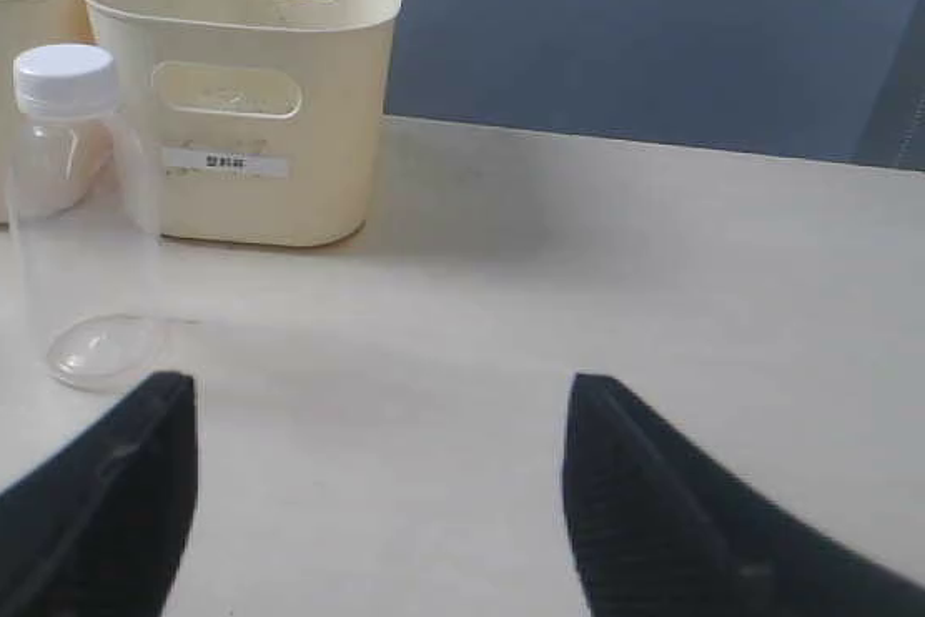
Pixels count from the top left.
**Question:** wondering how long the bottle is
[millimeters] Number only.
**Answer:** 159

**Question:** depth check: the bin at (253, 64) vs the white cap, which is farther
**Answer:** bin

